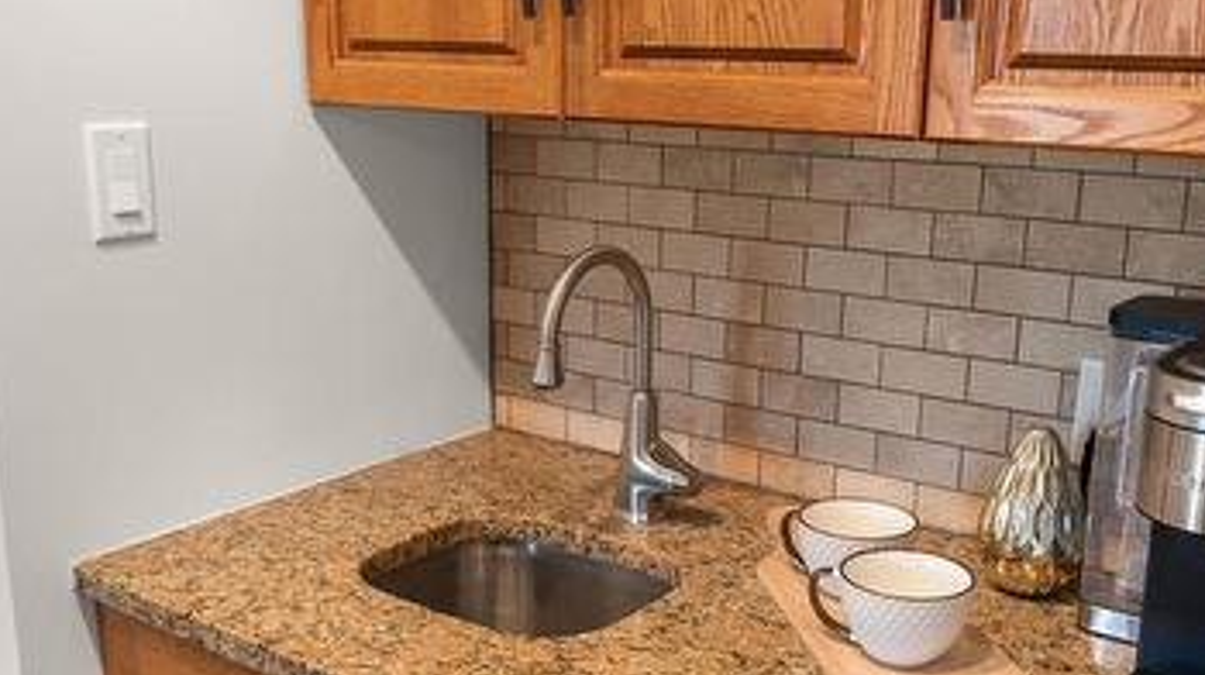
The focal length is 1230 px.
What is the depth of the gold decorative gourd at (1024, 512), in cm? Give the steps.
Opposite edges: (1031, 429), (1031, 599)
Real span ~ 17.9 cm
Span in the image = 599 - 429 = 170 px
Distance = focal length * real span / span in the image = 1230 * 17.9 / 170 = 129.5 cm
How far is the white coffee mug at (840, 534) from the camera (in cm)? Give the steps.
Opposite edges: (786, 553), (907, 509)
Real span ~ 14.3 cm
Span in the image = sqrt((907 - 786)**2 + (553 - 509)**2) = 129 px
Distance = focal length * real span / span in the image = 1230 * 14.3 / 129 = 136.3 cm
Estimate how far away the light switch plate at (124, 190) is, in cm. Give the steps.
Opposite edges: (115, 121), (124, 242)
Real span ~ 12.8 cm
Span in the image = sqrt((124 - 115)**2 + (242 - 121)**2) = 121 px
Distance = focal length * real span / span in the image = 1230 * 12.8 / 121 = 130.1 cm
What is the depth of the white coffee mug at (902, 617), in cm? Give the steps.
Opposite edges: (807, 592), (976, 592)
Real span ~ 15.1 cm
Span in the image = 976 - 807 = 169 px
Distance = focal length * real span / span in the image = 1230 * 15.1 / 169 = 109.9 cm
